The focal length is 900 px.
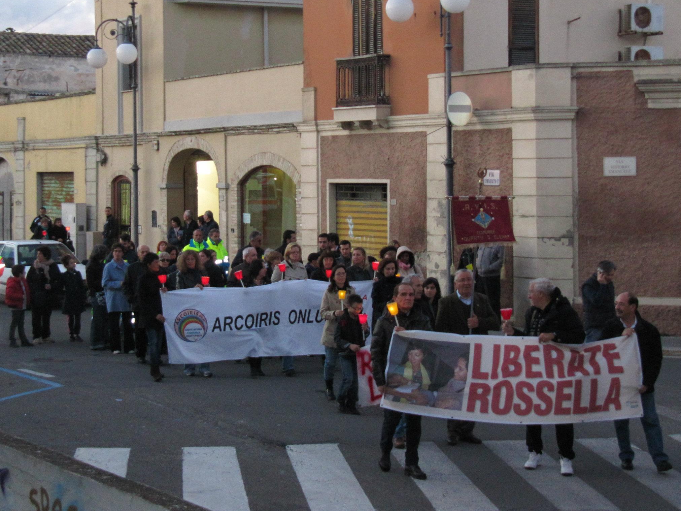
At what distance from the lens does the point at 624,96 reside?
16.0 meters

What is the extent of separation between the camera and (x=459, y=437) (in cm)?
920

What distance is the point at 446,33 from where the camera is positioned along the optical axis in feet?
55.9

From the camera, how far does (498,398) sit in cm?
825

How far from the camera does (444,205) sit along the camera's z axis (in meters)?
17.8

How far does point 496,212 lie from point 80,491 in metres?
11.1

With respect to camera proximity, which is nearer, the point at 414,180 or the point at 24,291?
the point at 24,291

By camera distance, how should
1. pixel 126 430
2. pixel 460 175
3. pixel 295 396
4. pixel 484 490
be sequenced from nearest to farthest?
pixel 484 490 < pixel 126 430 < pixel 295 396 < pixel 460 175

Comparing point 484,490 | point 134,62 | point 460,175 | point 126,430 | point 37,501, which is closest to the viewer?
point 37,501

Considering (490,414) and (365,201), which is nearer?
(490,414)

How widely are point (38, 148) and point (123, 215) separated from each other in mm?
5541

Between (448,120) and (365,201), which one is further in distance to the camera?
(365,201)

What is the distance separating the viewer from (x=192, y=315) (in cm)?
1235

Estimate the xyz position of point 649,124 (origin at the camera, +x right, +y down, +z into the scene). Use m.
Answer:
(5.43, -2.30, 15.88)

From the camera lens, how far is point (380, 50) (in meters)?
19.2

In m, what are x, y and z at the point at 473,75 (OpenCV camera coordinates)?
(2.53, -3.43, 17.21)

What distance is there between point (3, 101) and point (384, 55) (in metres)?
23.9

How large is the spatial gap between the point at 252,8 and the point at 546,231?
1409 cm

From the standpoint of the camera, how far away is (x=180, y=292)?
12263 millimetres

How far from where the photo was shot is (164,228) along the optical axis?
2587cm

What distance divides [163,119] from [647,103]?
14.2m

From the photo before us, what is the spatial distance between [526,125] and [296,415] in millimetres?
8473

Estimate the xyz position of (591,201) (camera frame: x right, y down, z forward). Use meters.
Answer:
(4.51, -0.97, 16.26)
